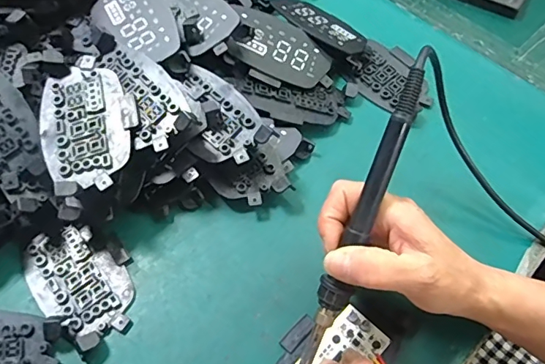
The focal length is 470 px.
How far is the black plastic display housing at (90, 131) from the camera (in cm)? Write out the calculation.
Endpoints: (71, 66), (71, 195)
Actual size ≈ 9.3 cm
Size in pixels = 195 − 66 = 129 px
Depth = focal length × actual size ÷ size in pixels = 470 × 9.3 ÷ 129 = 33.9 cm
